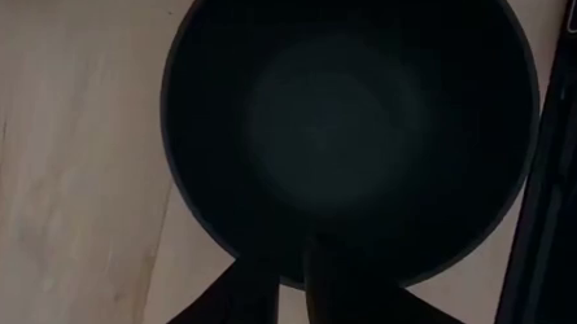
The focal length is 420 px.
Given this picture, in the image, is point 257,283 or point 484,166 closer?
point 257,283

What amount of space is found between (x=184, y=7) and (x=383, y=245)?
17.9 centimetres

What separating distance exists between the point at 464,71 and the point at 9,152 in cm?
25.8

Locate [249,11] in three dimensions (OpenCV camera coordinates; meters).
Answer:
(-0.019, -0.071, 0.200)

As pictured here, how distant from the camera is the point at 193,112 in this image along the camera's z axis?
19.2cm

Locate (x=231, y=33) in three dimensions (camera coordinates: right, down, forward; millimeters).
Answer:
(-27, -61, 200)

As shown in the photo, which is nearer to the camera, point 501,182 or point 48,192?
point 501,182

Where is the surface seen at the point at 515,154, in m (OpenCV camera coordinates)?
(0.098, -0.003, 0.190)

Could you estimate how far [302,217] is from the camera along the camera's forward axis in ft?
0.738

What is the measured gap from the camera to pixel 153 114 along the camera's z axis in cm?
24.8

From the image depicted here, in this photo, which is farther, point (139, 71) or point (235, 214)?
point (139, 71)

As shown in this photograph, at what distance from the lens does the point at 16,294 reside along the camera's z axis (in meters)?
0.237

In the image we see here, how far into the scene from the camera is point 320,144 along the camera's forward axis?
0.237 m

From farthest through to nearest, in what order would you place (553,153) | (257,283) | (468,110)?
(553,153) > (468,110) > (257,283)

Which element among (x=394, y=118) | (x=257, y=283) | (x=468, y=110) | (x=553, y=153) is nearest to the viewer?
(x=257, y=283)

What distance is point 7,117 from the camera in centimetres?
24.2

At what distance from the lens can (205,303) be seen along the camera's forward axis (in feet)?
0.213

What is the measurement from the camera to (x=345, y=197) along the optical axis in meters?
0.234

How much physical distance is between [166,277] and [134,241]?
2.9cm

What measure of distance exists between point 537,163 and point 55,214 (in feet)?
0.952

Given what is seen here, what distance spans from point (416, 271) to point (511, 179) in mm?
57

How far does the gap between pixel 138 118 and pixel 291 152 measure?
9.5 centimetres

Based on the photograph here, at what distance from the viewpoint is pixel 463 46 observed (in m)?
0.206
